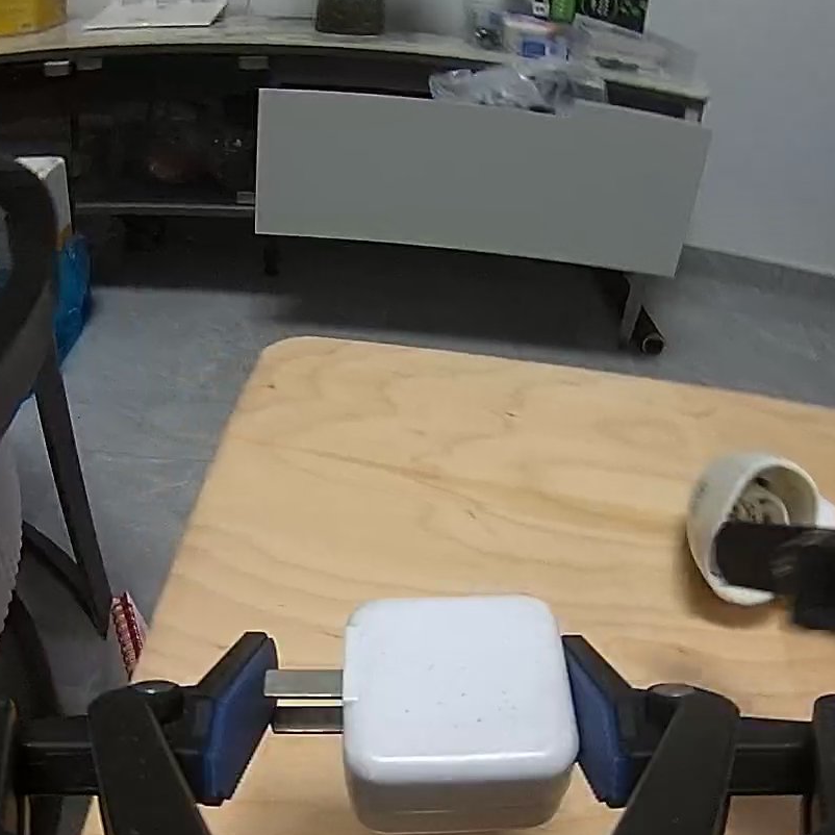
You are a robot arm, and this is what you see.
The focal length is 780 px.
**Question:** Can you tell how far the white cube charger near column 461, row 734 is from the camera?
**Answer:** 11.9cm

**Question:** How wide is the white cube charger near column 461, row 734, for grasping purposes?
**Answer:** 3.8cm

